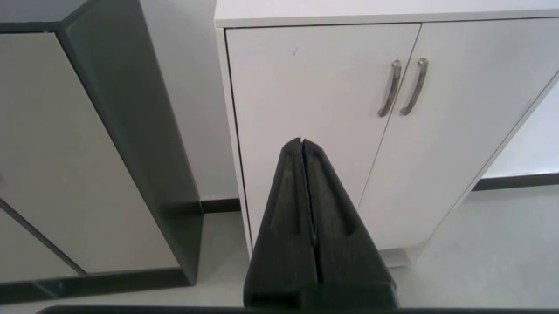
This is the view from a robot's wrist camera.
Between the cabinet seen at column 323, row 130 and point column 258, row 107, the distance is 0.126 m.
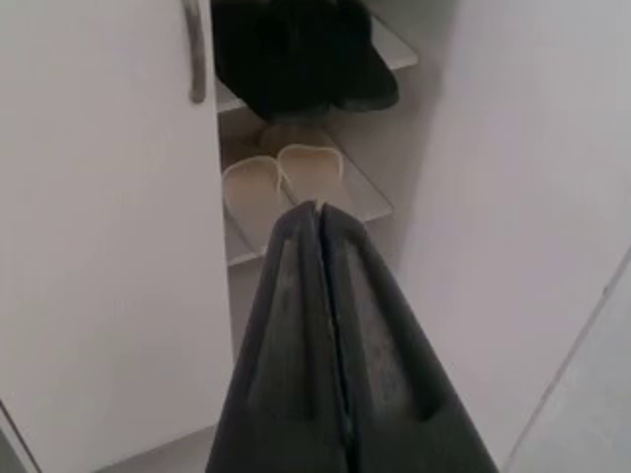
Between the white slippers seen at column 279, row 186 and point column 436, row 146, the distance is 0.199 m.
